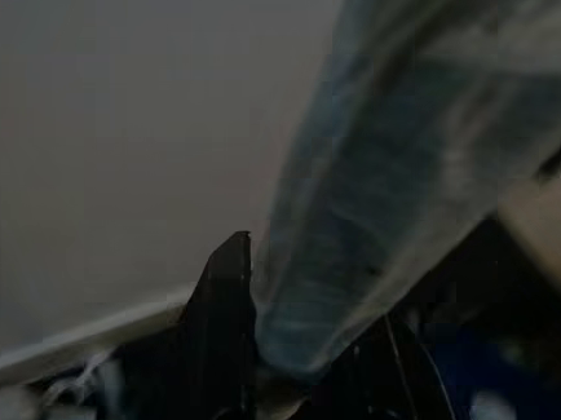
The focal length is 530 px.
(1) distance from camera to the spot at [268, 314] (cm)? Round it. Return JSON.
Solution: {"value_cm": 7}
(2) Need depth of the spot at [282, 394] from the camera. Use cm. Round it. Return JSON.
Solution: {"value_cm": 8}
(3) From the camera, how far is the spot at [273, 332] (cm)? Round it. Return JSON.
Solution: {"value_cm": 7}
(4) Tell me: the spot at [54, 229] or the spot at [212, 270], which is nearer the camera? Return JSON.
Solution: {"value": "spot at [212, 270]"}
(5) What depth does the camera see the spot at [213, 357] at (cm)? Round it. Return JSON.
Solution: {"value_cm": 7}
